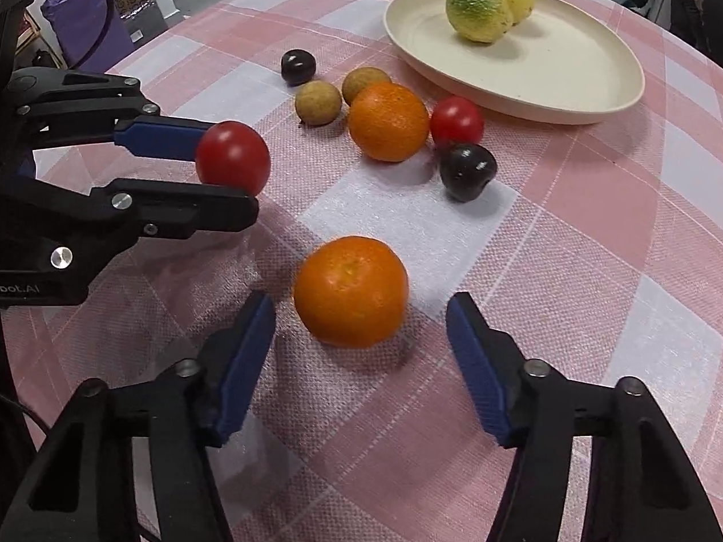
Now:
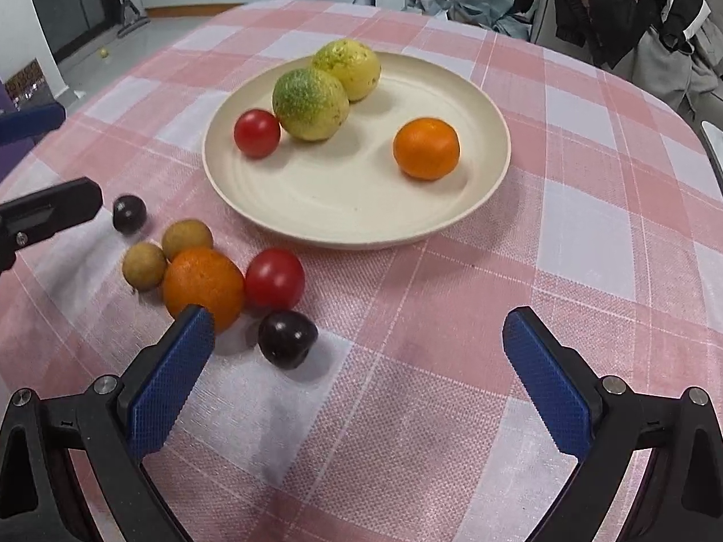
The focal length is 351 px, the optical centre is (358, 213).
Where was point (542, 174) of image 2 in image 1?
[664, 116]
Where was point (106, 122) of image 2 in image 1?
[257, 10]
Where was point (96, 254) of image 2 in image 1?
[251, 100]
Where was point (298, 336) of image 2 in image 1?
[481, 166]
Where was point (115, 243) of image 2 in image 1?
[276, 92]
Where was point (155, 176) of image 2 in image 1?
[320, 48]
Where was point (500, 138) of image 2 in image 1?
[634, 74]
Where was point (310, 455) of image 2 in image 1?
[473, 287]
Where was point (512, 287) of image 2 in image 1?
[643, 188]
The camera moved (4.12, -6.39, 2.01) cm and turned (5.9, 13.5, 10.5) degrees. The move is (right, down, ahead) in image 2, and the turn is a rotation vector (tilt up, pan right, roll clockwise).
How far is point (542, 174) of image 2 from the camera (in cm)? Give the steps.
Match in image 1: (664, 116)
Lens distortion: too large to triangulate
Depth ≈ 22.6 cm
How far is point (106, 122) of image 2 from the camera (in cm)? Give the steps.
Match in image 1: (257, 10)
Lens distortion: too large to triangulate
Depth ≈ 28.3 cm
